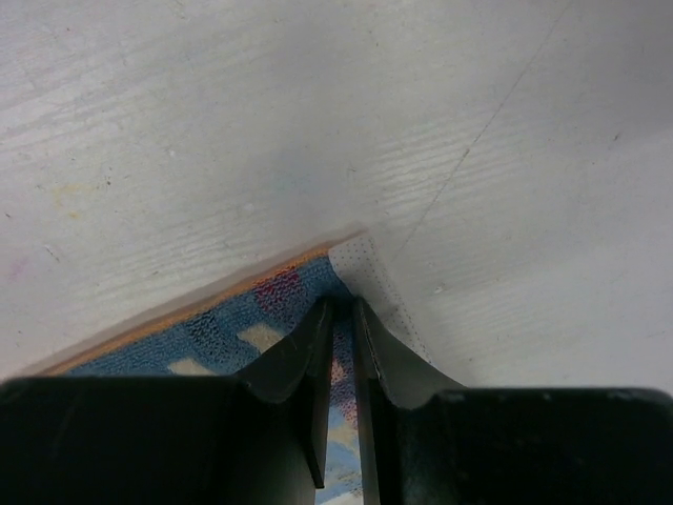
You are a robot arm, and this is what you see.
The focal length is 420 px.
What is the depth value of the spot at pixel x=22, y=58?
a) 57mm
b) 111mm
b) 111mm
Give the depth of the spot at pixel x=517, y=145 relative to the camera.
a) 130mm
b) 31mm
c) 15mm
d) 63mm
a) 130mm
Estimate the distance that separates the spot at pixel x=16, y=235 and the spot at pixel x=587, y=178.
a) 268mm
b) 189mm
b) 189mm
